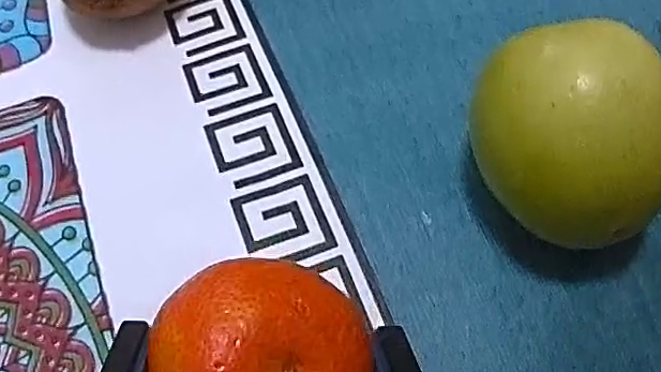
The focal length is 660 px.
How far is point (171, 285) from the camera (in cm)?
16.0
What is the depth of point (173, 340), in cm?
9.9
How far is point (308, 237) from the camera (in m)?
0.166
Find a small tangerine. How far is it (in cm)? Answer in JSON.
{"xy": [260, 366], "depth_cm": 9.5}
